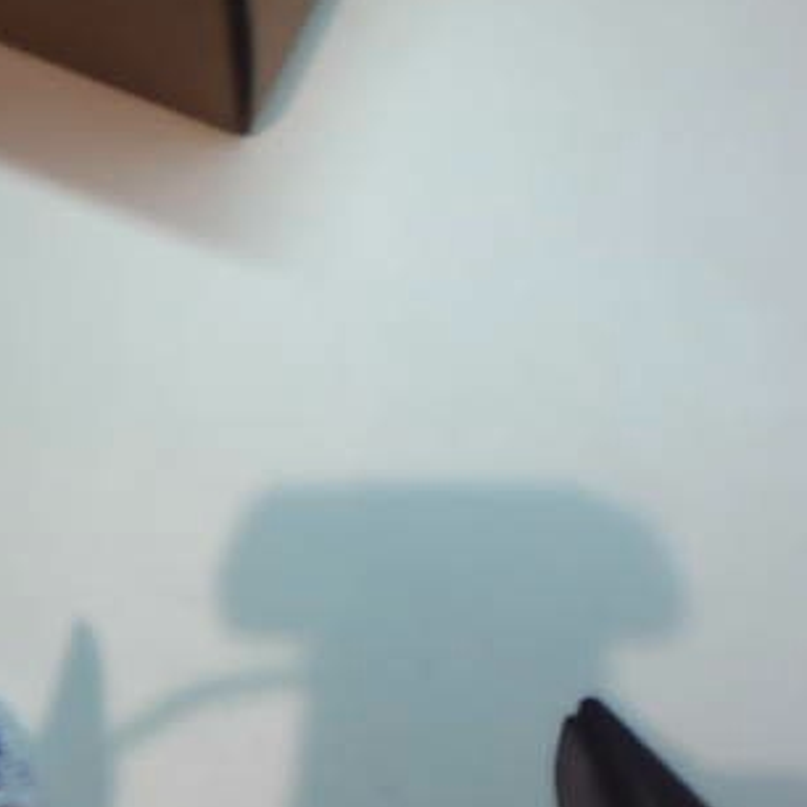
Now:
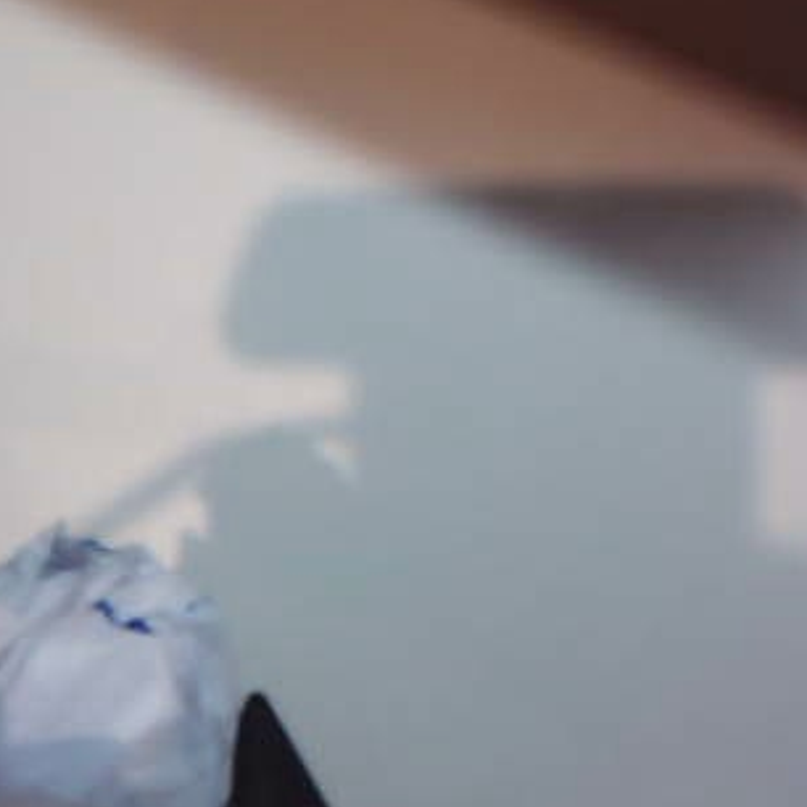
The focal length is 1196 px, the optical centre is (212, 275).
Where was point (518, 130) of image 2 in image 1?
[50, 112]
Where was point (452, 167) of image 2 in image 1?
[9, 134]
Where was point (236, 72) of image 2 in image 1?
out of view
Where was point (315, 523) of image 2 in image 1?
out of view
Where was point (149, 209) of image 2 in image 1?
out of view
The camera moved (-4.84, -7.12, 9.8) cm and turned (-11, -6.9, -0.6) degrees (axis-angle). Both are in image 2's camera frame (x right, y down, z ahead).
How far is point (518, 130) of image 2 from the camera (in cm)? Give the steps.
Match in image 1: (50, 112)
Lens distortion: small
Corrected for the turn = (50, 112) rotated by (11, 6.9, 0.6) degrees = (194, -130)
Parallax in x = 194 - 518 = -324 px
Pixels from centre = 194 - 212 = -18 px
Depth = (focal length · move right - pixels from centre · move ahead) / parallax = (1196 · (-4.84) - (-18) · 9.8) / (-324) = (-5788.64 - (-176.4)) / (-324) = -5612.24 / (-324) = 17.3 cm
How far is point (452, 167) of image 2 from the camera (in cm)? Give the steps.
Match in image 1: (9, 134)
Lens distortion: small
Corrected for the turn = (9, 134) rotated by (11, 6.9, 0.6) degrees = (153, -105)
Parallax in x = 153 - 452 = -299 px
Pixels from centre = 153 - 212 = -59 px
Depth = (focal length · move right - pixels from centre · move ahead) / parallax = (1196 · (-4.84) - (-59) · 9.8) / (-299) = (-5788.64 - (-578.2)) / (-299) = -5210.44 / (-299) = 17.4 cm
